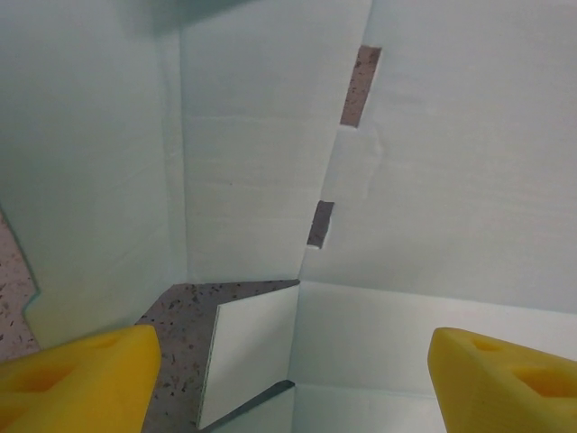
From the lens, point (233, 317) is about 10.5 cm away.
In this photo, of point (314, 290) and point (100, 360), the one closer to the camera is point (100, 360).
The scene depth at point (420, 371) is 14.5 cm.
